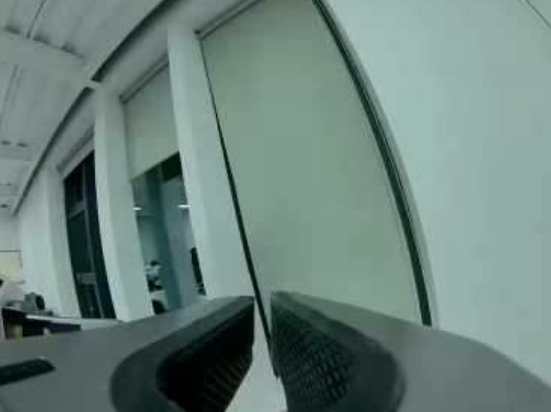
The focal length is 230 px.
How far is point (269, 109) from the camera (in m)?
1.113
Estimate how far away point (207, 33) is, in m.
1.329
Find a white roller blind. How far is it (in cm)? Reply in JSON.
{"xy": [319, 213], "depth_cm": 97.6}
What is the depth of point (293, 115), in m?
1.052
